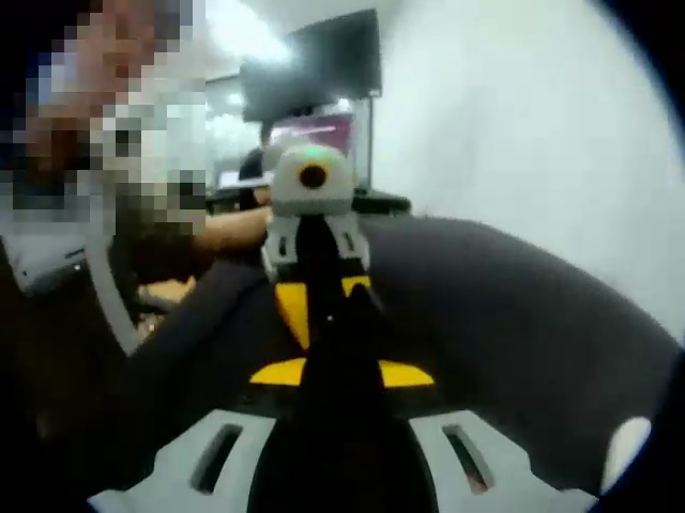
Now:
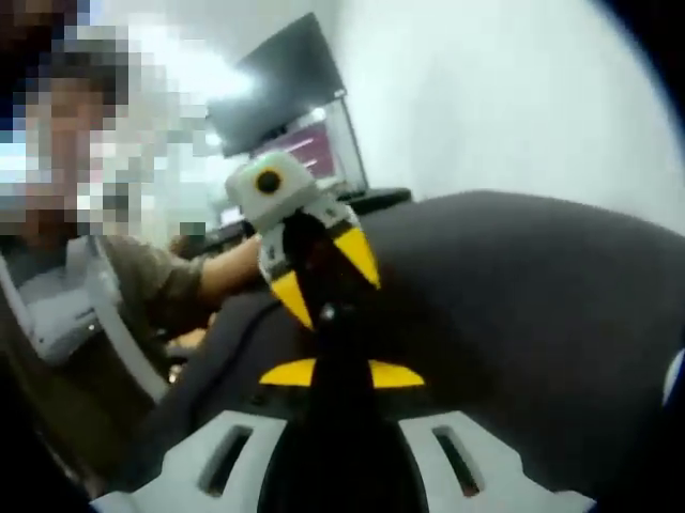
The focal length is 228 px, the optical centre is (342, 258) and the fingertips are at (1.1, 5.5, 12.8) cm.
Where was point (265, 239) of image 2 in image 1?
[277, 225]
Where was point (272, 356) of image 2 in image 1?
[253, 341]
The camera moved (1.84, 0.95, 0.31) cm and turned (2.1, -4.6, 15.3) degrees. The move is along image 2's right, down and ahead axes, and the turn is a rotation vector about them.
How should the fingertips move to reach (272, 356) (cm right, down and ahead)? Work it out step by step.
Match in image 1: (253, 341)
Lens distortion: small
With the camera's turn undone = (253, 341) rotated by (-2.1, 4.6, -15.3) degrees = (298, 367)
Disparity in x = 298 - 272 = 26 px
Pixels from centre = 298 - 342 = -44 px
Depth = (focal length · move right - pixels from centre · move ahead) / disparity = (228 · 1.84 - (-44) · 0.31) / 26 = (419.52 - (-13.64)) / 26 = 433.16 / 26 = 16.7 cm
Right of the camera ≈ -5.7 cm
Down from the camera ≈ 8.0 cm
From the fingertips = (right, down, depth) - fingertips = (-5.7, 8.0, 16.7) - (1.1, 5.5, 12.8) = (-6.8, 2.5, 3.9) cm
Between the fingers? no
